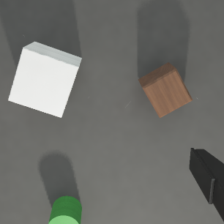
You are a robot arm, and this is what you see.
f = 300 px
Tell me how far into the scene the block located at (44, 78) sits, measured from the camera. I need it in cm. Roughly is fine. 22 centimetres
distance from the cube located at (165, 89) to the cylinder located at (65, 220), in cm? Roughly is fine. 15 centimetres
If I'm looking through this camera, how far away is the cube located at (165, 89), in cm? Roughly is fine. 23 centimetres
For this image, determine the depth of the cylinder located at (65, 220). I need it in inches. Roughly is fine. 11 inches
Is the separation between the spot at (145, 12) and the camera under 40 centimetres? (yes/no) yes
